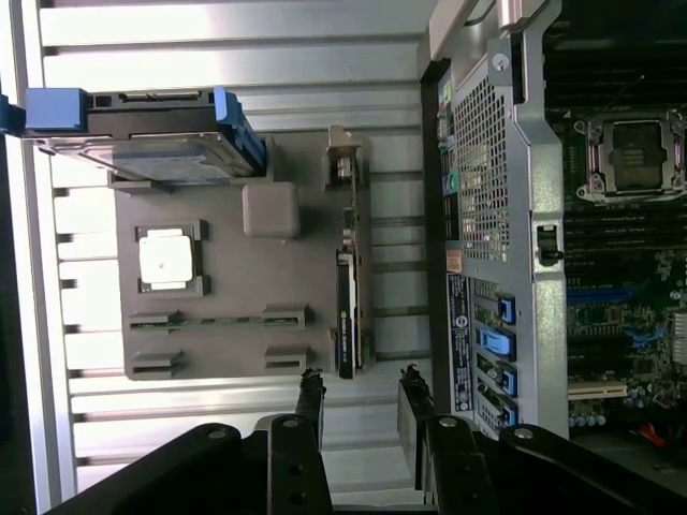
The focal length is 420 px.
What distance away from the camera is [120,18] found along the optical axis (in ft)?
1.187

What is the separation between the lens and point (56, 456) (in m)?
0.378

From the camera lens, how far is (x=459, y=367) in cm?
36.3

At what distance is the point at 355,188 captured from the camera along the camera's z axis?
29.1 cm

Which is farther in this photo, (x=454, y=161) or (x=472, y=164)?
(x=454, y=161)

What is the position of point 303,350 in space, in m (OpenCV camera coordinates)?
(-0.033, 0.075, 0.359)

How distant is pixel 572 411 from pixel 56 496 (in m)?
0.466

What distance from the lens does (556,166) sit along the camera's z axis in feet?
0.670

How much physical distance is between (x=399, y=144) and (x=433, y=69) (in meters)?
0.067

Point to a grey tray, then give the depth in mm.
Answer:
(231, 342), 367 mm

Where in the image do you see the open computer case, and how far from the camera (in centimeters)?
(494, 215), 25.2 centimeters

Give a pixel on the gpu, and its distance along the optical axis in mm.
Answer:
[350, 290], 293 mm

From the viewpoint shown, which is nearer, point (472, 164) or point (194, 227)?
point (472, 164)

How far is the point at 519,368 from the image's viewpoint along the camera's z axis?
0.750 feet

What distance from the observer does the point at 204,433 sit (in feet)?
0.318

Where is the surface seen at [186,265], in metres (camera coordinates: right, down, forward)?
(-0.129, 0.003, 0.347)

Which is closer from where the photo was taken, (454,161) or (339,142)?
(339,142)

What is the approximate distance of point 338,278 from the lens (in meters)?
0.294

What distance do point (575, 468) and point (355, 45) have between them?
364 mm

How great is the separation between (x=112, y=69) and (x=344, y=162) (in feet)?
0.781
